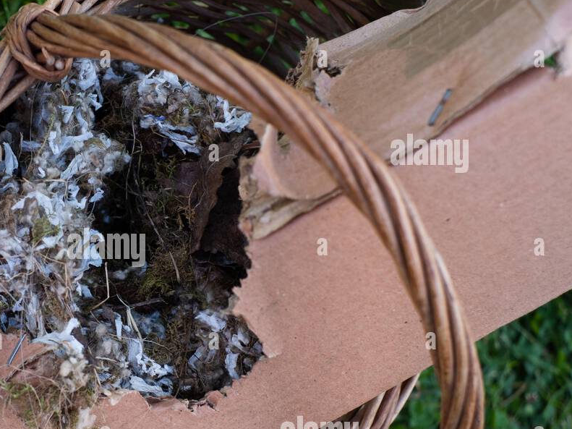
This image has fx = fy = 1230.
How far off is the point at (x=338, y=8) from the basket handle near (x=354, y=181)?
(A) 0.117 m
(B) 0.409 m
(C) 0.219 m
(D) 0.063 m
(C)
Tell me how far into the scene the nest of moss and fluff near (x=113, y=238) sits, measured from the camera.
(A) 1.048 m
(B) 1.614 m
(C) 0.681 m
(C)
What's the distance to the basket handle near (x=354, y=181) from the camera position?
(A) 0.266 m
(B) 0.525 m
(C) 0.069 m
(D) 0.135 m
(B)
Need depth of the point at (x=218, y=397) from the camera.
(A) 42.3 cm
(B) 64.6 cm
(B)
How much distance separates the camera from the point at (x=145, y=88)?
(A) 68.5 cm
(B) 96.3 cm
(A)
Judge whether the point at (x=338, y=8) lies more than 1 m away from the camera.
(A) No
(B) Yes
(A)
